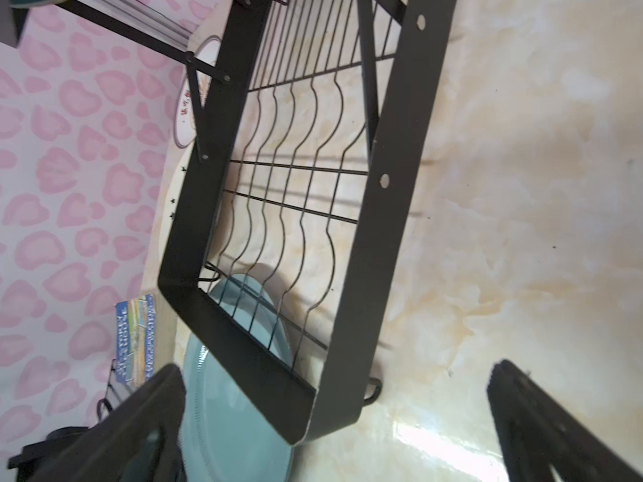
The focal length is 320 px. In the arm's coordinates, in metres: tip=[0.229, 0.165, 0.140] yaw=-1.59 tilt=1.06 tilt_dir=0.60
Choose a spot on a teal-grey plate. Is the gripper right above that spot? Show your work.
Teal-grey plate: pixel (233, 447)
Spot straight below the gripper: (493, 349)
Gap right in the image ≈ -0.267 m
Gap up in the image ≈ -0.102 m
Image right, in the arm's axes = (cos(yaw), sin(yaw)) = (cos(-1.59), sin(-1.59)) = (-0.019, -1.000)
Image up, in the arm's axes = (-sin(yaw), cos(yaw)) = (1.000, -0.019)
Move = gap right × image right + gap up × image up = -0.267 × (-0.019, -1.000) + (-0.102) × (1.000, -0.019) = (-0.097, 0.269) m
New position = tip + move = (0.229, 0.165) + (-0.097, 0.269) = (0.132, 0.434) m
Length of the move = √((-0.097)² + 0.269²) = 0.286 m
Lined up (within 0.02 m)? 0.286 ≥ 0.02, so no
